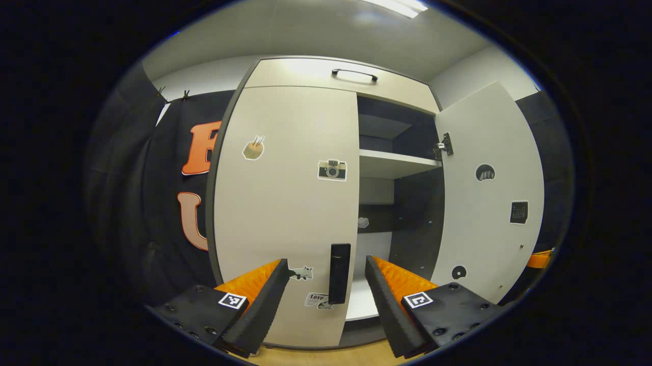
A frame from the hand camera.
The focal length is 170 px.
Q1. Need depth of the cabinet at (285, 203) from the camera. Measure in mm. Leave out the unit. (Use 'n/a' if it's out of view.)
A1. 259

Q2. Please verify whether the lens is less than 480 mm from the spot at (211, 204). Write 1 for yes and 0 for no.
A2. 1

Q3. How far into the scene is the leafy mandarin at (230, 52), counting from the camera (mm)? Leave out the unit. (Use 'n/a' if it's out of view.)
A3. n/a

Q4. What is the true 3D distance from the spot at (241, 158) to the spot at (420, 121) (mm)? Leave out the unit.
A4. 483

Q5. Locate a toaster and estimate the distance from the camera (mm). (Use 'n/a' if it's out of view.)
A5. n/a

